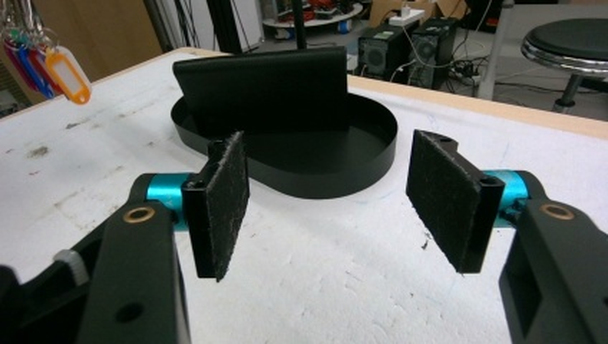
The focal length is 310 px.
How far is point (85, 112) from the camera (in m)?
0.50
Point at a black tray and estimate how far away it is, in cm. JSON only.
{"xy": [373, 144], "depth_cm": 34.1}
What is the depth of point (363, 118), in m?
0.37
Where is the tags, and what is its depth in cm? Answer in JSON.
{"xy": [50, 68], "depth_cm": 26.8}
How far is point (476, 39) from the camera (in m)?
2.20
